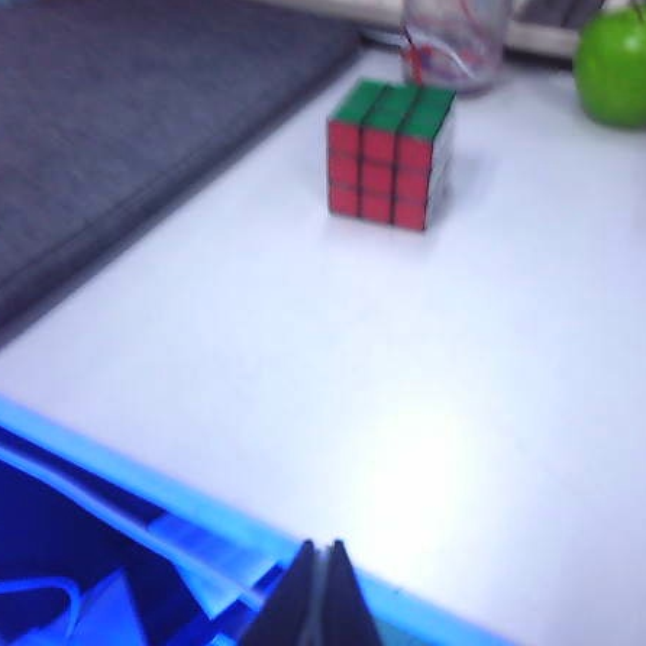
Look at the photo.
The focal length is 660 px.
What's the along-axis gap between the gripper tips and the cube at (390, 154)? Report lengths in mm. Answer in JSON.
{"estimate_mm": 260}
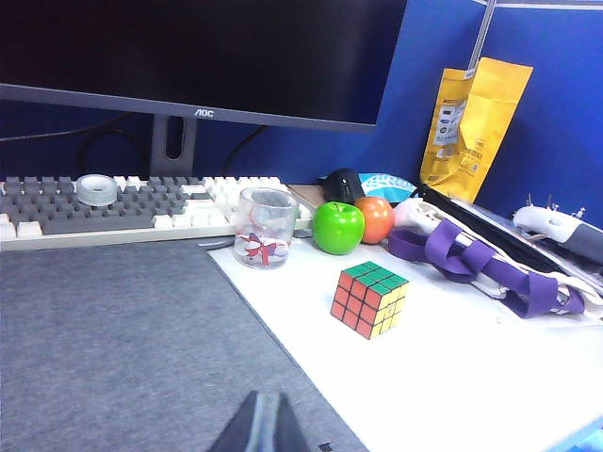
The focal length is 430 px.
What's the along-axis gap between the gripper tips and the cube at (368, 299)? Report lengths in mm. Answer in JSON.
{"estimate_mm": 290}
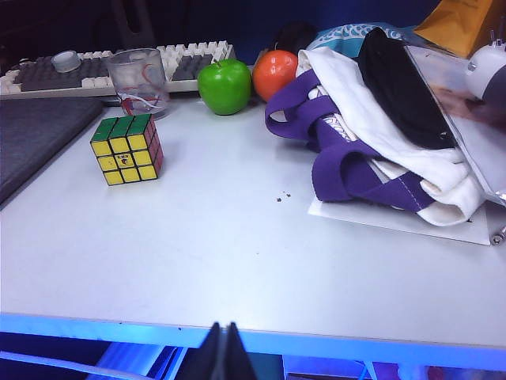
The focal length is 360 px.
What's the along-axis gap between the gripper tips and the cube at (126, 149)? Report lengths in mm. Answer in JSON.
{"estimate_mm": 286}
